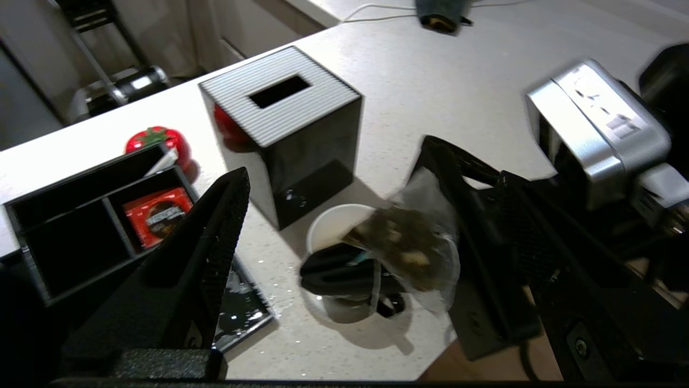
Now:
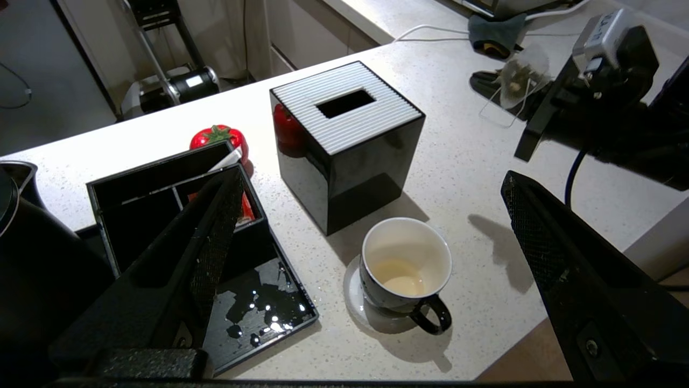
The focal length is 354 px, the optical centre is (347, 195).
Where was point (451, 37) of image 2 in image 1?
[398, 14]
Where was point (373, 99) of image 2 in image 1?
[309, 84]
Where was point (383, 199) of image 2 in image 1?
[335, 186]
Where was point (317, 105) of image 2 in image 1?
[249, 96]
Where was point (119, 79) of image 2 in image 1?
[62, 87]
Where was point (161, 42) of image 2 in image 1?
[103, 44]
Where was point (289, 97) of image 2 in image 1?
[219, 90]
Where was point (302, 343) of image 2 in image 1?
[260, 344]
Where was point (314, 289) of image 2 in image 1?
[269, 286]
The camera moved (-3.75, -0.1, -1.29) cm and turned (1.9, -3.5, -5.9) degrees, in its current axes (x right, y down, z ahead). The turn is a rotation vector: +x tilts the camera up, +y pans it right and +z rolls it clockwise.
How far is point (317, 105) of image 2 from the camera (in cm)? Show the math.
Match in image 1: (249, 96)
Lens distortion: small
With the camera's turn undone = (249, 96) rotated by (-1.9, 3.5, 5.9) degrees = (282, 102)
Parallax in x = 282 - 317 = -35 px
Pixels from centre = 282 - 347 = -65 px
Depth = (focal length * move right - pixels from centre * move ahead) / parallax = (354 * (-3.75) - (-65) * (-1.29)) / (-35) = (-1327.5 - 83.85) / (-35) = -1411.35 / (-35) = 40.3 cm
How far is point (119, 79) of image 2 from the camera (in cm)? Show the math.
Match in image 1: (62, 87)
Lens distortion: small
With the camera's turn undone = (62, 87) rotated by (-1.9, 3.5, 5.9) degrees = (110, 78)
Parallax in x = 110 - 119 = -9 px, too small to triangulate
Depth ~ 162.9 cm
